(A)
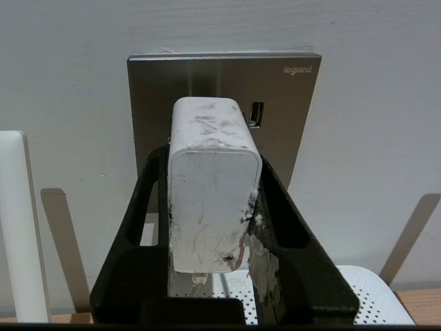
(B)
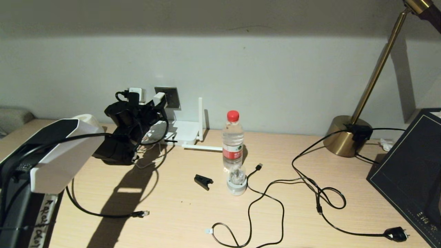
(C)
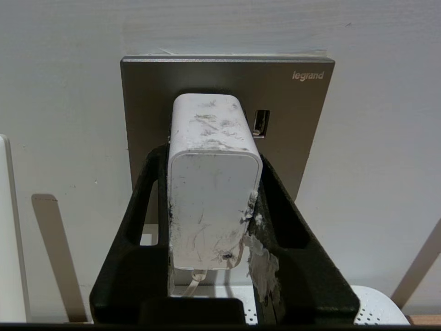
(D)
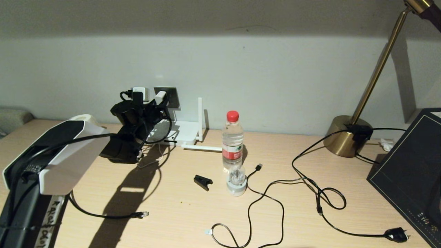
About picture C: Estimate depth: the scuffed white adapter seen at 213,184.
Measured from the camera, the scuffed white adapter seen at 213,184 is 101 mm away.
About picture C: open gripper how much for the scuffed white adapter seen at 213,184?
A gripper closing on the scuffed white adapter seen at 213,184 needs an opening of about 31 mm.
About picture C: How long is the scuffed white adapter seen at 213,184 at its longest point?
In the real world, the longest dimension of the scuffed white adapter seen at 213,184 is about 73 mm.
